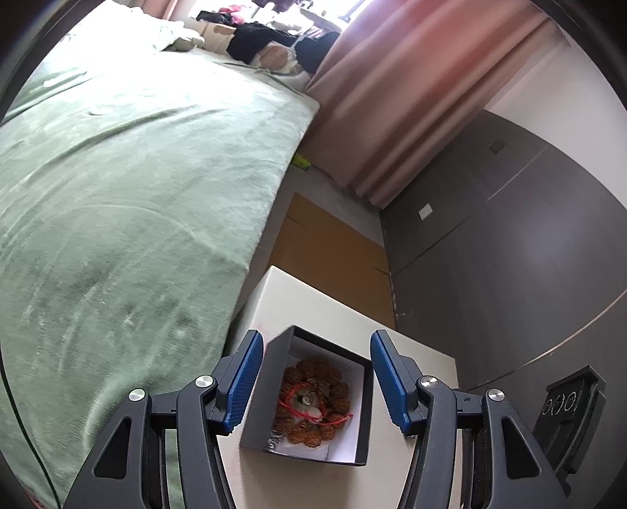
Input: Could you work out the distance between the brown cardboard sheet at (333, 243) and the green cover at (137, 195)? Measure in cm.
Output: approximately 101.1 cm
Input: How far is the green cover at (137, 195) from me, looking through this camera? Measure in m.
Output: approximately 0.235 m
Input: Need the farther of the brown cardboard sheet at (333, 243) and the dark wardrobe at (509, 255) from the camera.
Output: the brown cardboard sheet
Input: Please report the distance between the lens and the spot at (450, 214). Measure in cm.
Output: approximately 106.3 cm
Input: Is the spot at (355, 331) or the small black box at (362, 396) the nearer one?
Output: the small black box at (362, 396)
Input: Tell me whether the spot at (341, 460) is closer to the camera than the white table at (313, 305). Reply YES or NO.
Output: YES
